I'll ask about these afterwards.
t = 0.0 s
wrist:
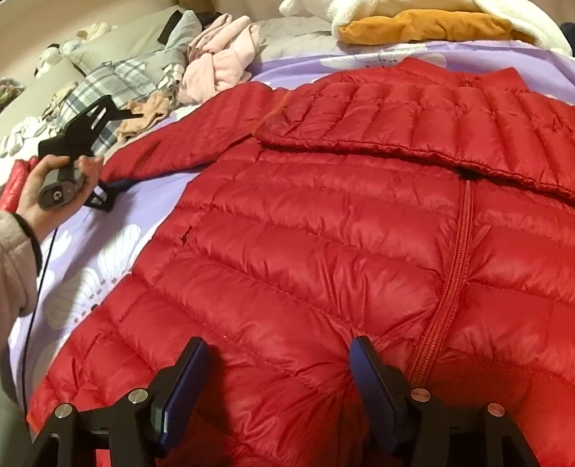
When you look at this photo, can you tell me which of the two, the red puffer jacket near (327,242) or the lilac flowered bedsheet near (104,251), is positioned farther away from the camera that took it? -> lilac flowered bedsheet
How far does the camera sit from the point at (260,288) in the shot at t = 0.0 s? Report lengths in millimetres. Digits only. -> 128
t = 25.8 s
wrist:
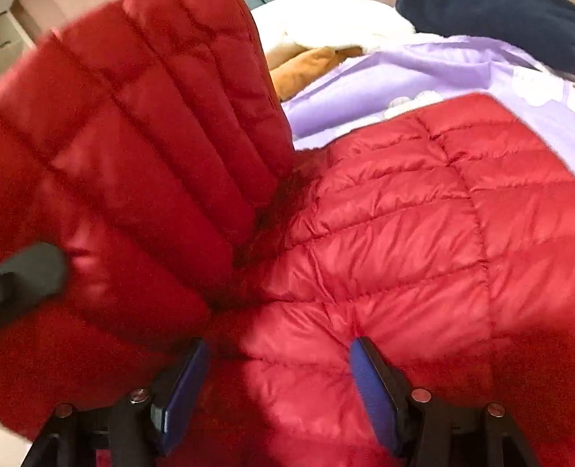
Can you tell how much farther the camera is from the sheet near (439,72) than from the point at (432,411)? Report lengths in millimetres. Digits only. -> 231
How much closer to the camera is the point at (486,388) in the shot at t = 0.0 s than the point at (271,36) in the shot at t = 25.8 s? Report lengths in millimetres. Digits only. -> 324
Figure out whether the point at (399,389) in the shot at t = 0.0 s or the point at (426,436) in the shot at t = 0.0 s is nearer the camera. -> point at (426,436) in the shot at t = 0.0 s
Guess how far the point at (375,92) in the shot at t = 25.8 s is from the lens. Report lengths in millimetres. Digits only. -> 344
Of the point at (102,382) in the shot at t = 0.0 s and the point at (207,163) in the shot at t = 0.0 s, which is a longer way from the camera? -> point at (207,163) in the shot at t = 0.0 s
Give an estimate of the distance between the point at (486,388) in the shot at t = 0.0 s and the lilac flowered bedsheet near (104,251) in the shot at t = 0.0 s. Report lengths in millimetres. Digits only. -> 326
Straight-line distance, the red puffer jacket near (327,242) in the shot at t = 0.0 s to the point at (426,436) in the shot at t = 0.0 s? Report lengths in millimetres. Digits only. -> 99
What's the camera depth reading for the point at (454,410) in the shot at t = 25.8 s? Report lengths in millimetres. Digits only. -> 60
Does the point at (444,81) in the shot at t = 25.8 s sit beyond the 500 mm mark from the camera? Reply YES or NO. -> NO
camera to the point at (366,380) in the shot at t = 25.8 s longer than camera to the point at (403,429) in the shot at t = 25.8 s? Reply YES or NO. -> YES
